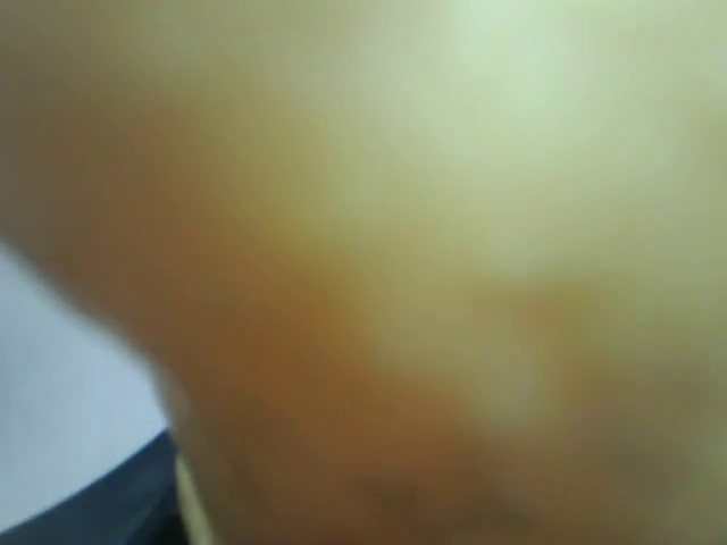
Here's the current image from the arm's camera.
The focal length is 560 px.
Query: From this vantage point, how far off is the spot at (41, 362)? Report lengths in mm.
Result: Seen from the camera, the spot at (41, 362) lies at a depth of 329 millimetres.
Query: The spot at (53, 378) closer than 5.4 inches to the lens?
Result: No.
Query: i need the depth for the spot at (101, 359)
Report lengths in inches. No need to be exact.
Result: The range from the camera to the spot at (101, 359) is 13 inches.
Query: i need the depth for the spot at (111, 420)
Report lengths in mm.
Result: In this image, the depth of the spot at (111, 420) is roughly 335 millimetres.
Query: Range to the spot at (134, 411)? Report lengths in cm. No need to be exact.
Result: The distance between the lens and the spot at (134, 411) is 34 centimetres.
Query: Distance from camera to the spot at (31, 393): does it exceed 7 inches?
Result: Yes.
